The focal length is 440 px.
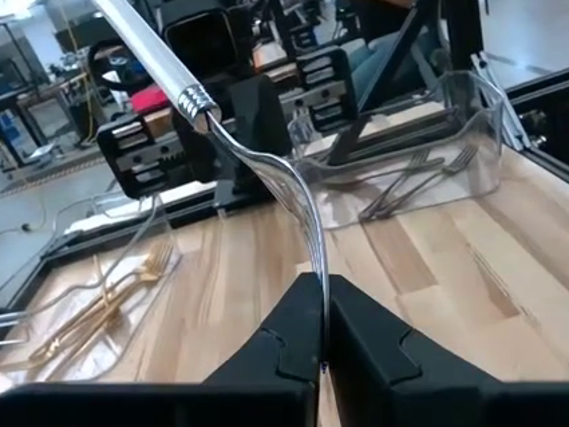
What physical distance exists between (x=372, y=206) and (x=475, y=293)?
20.4 cm

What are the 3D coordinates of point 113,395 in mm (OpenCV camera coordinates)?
(-14, 14, 34)

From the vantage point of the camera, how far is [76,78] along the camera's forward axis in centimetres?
507.7

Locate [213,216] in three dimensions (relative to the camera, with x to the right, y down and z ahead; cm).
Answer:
(-11.5, 0.5, 70.6)

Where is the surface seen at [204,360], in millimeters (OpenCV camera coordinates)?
(-79, 144, 423)

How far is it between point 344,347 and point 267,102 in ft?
0.795

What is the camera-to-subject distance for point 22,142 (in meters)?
5.226

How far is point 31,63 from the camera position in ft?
16.315

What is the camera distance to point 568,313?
1.101 feet

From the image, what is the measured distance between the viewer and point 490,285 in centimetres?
38.8

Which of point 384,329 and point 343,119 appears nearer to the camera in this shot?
point 384,329

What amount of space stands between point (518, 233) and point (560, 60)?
3104mm

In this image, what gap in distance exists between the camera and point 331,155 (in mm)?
658

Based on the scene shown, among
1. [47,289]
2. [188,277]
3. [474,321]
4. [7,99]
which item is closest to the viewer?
[474,321]

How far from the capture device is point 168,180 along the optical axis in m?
0.320

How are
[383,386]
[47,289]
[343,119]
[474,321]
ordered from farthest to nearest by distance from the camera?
[47,289]
[474,321]
[343,119]
[383,386]

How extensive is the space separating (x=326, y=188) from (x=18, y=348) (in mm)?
414

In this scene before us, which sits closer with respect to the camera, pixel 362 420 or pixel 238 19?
pixel 362 420

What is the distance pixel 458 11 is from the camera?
0.591 m

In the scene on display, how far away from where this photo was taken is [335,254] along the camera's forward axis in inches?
19.97

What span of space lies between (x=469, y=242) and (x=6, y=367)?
1.708ft

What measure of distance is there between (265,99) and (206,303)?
0.944 ft

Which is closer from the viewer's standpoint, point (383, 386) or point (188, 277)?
point (383, 386)
